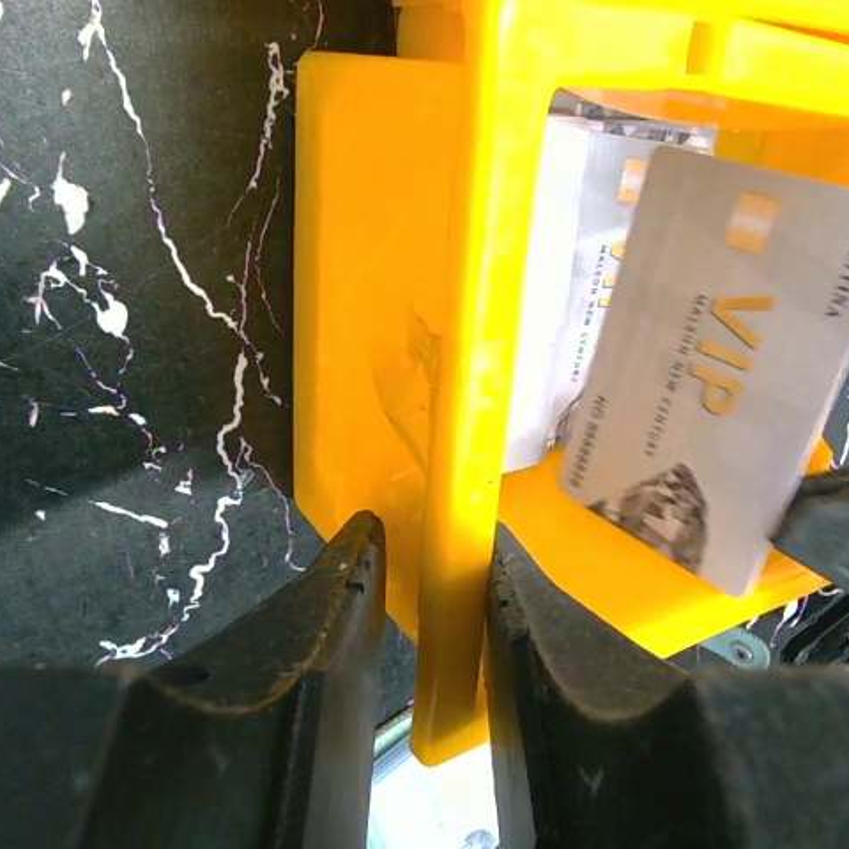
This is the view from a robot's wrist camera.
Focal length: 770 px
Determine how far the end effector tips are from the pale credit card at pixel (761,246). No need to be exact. 4 inches
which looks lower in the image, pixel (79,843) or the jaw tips pixel (79,843)
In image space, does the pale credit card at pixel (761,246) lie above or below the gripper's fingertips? above
